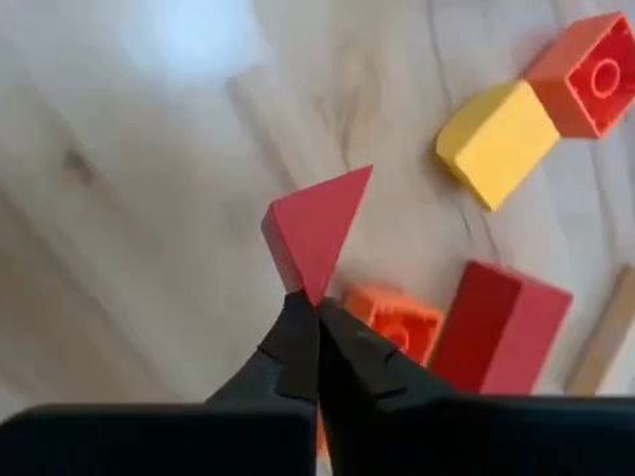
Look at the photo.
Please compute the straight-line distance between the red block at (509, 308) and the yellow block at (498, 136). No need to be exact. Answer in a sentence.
I'd say 66 millimetres.
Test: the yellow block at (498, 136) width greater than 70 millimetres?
no
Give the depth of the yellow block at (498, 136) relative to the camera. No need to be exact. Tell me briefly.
Maybe 152 millimetres.
